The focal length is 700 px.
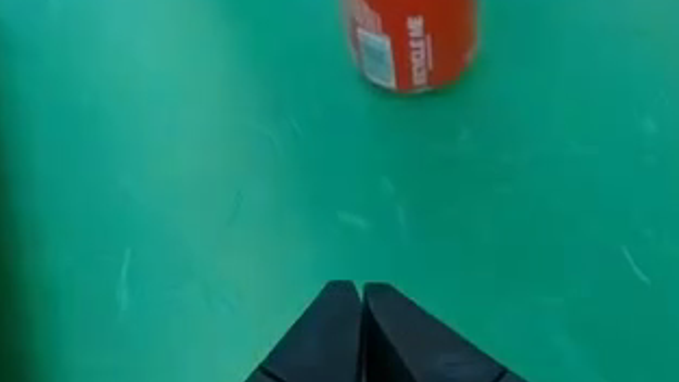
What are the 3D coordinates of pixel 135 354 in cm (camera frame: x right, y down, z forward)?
(-9.2, 7.4, 31.1)

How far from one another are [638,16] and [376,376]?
0.324 metres

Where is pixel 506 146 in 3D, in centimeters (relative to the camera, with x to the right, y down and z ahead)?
(7.7, -2.1, 33.4)

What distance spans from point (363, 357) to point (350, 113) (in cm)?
28.1

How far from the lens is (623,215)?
1.007 ft

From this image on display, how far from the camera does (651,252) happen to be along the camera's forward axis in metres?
0.297

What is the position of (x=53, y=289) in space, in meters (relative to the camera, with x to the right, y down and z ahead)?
(-0.141, 0.049, 0.336)

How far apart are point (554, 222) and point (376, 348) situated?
0.240 meters

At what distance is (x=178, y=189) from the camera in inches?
13.87

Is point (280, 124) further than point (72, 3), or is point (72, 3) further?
point (72, 3)

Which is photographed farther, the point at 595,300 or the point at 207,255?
the point at 207,255

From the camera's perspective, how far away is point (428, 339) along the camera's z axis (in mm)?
84

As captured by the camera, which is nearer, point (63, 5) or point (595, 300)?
point (595, 300)

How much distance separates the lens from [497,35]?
0.367m

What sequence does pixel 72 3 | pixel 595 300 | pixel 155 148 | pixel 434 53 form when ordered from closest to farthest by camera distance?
pixel 595 300 < pixel 434 53 < pixel 155 148 < pixel 72 3

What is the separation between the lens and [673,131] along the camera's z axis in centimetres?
32.3

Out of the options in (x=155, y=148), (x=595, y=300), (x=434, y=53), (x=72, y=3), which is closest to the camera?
(x=595, y=300)

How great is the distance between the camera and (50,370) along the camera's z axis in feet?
1.032

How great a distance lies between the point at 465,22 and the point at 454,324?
0.134 meters

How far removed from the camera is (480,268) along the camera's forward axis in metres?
0.305

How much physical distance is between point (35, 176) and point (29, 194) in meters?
0.011

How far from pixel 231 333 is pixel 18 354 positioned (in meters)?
0.105

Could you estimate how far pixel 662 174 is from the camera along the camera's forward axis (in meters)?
0.313
